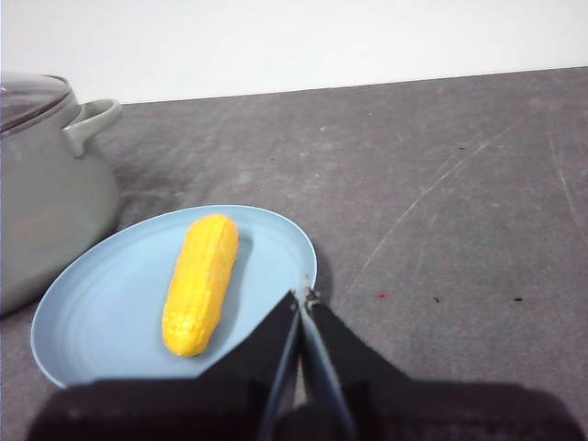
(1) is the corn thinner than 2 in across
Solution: Yep.
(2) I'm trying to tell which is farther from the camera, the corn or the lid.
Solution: The lid.
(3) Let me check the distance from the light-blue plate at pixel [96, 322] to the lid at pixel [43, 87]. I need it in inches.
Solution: 9.2 in.
